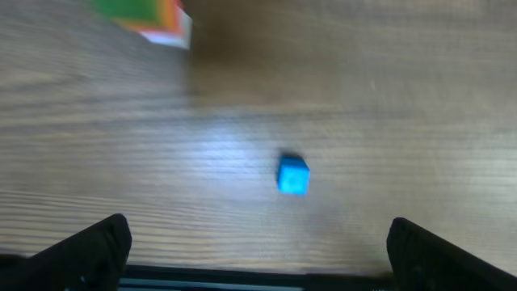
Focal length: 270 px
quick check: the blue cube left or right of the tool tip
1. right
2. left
1.
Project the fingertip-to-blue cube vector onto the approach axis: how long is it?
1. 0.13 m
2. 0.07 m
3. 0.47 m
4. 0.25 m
1.
